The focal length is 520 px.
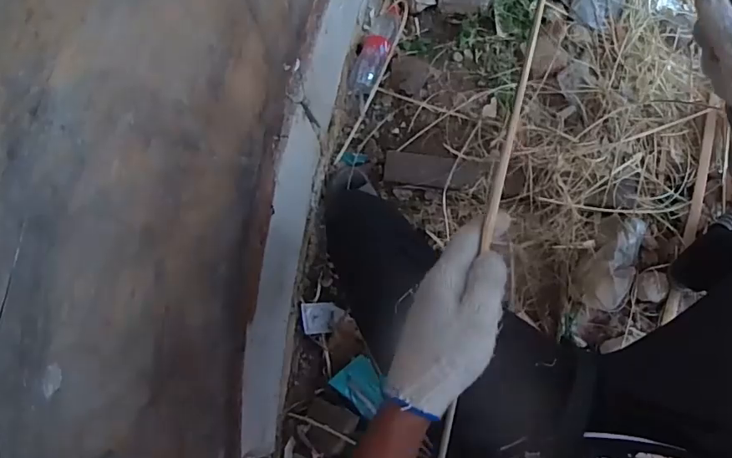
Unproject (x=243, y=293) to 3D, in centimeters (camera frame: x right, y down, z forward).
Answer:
(-17.8, 9.3, 71.8)

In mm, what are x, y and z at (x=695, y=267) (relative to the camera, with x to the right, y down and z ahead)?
(634, 94, 860)

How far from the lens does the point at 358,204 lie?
3.366 ft

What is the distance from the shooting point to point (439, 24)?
1.106m

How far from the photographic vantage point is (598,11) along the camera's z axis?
1.095 metres

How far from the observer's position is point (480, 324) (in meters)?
0.350

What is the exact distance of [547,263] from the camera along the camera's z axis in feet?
3.173

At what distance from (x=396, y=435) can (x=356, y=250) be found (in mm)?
676

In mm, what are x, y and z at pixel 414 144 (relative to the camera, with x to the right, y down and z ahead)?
(99, -174, 1050)

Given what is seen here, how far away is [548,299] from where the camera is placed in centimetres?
96.6

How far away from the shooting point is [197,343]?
583mm

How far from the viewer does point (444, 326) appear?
1.158 feet

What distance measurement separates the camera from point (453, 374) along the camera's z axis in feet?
1.141
